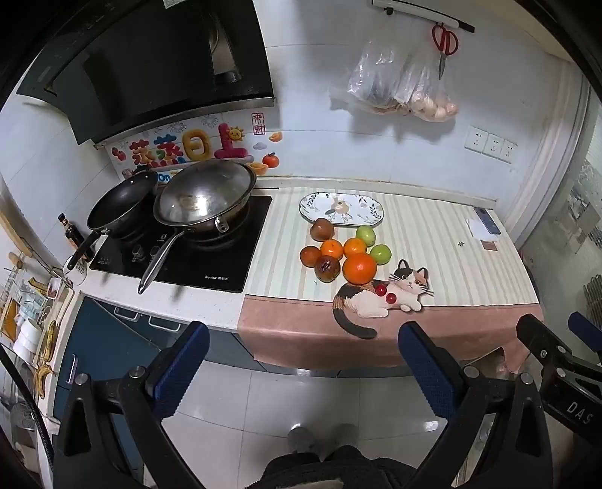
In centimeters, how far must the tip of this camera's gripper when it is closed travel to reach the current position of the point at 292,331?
39.3

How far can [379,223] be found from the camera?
714mm

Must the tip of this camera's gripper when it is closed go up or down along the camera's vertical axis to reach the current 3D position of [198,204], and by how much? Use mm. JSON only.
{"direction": "up", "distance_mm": 162}

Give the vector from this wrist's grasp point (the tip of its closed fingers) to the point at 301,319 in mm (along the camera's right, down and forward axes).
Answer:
(-2, 111, 386)

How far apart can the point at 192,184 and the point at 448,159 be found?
2.800 ft

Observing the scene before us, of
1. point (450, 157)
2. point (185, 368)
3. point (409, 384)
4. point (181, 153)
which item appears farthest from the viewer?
point (409, 384)

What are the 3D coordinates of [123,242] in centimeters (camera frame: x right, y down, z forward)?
(-69.6, -5.2, 69.4)

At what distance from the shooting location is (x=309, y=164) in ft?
2.563

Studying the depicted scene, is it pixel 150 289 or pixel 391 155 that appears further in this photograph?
pixel 391 155

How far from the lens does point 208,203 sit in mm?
535

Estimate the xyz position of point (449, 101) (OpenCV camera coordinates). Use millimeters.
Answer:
(427, -451, 455)

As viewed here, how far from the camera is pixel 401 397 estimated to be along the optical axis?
100.2cm

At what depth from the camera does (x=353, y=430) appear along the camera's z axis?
89.0 cm

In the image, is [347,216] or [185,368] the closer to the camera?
[185,368]

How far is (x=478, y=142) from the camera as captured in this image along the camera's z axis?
57.5 centimetres

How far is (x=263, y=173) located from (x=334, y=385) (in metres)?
1.080

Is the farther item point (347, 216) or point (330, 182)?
point (330, 182)

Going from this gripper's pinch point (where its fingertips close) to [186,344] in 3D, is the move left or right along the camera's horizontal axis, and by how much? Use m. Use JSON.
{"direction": "left", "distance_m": 0.051}

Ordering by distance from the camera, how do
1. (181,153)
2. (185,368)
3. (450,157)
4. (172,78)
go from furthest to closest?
(181,153)
(450,157)
(172,78)
(185,368)

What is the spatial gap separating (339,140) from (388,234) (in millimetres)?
353

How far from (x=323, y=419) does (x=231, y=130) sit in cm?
134.7

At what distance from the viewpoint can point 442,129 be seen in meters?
0.585

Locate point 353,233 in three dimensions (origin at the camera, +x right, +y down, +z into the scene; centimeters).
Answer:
(15.5, -7.0, 68.9)

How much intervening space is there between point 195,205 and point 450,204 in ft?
3.011

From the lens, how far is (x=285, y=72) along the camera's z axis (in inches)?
20.53

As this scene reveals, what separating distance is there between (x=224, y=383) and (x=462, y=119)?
63.76 inches

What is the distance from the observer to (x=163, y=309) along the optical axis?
0.536 meters
